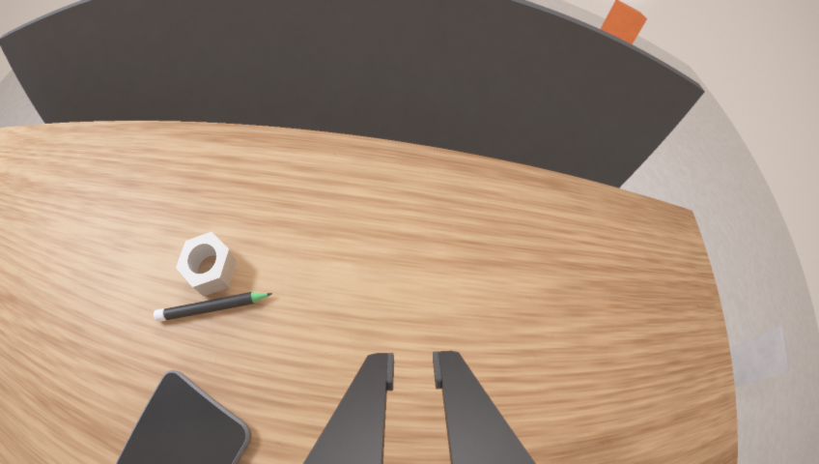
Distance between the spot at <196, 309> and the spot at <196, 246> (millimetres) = 47 mm
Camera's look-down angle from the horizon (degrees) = 59 degrees
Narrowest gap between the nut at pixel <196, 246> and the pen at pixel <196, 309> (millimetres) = 6 mm
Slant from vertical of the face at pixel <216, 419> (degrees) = 90 degrees
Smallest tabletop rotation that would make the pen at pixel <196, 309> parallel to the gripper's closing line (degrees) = 16 degrees
